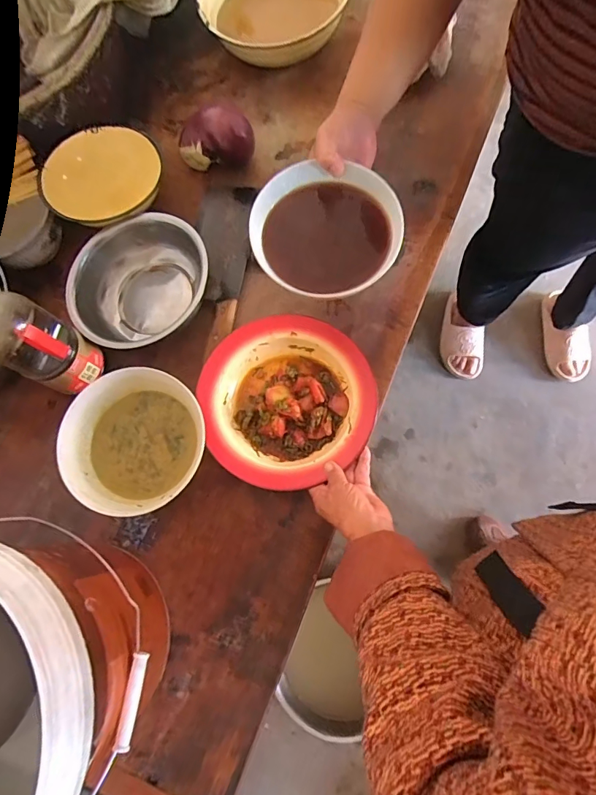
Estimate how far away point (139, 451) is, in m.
0.51
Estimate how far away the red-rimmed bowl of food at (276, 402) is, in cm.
58.1
